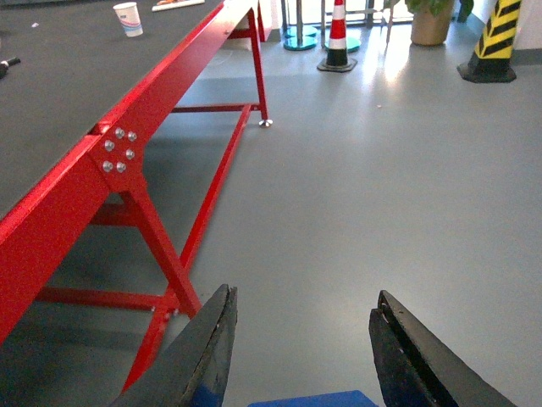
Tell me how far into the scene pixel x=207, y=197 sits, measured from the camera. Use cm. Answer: 150.7 centimetres.
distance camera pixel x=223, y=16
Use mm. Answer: 1280 millimetres.
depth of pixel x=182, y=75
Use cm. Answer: 94.7 centimetres.
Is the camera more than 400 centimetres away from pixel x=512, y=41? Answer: No.
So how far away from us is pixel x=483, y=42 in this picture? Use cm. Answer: 237.3 centimetres.
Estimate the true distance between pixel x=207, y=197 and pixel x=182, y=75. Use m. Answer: 0.647 metres.
